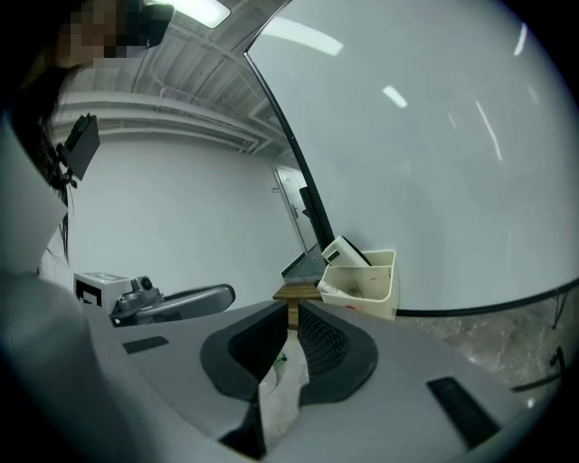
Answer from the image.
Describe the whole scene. This is a wide fisheye view of an indoor room with pale walls, exposed ceiling pipes and bright overhead lights. A large glossy white board fills the right side, with an open container near its lower edge. The gripper is in the foreground, and part of a person shows at the upper left.
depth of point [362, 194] Around 222 millimetres
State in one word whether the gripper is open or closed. Open
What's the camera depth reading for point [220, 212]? Around 1635 millimetres
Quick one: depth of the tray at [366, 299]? Around 164 millimetres
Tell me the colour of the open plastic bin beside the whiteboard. The open plastic bin is cream.
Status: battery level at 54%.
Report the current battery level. The battery level is 54%.
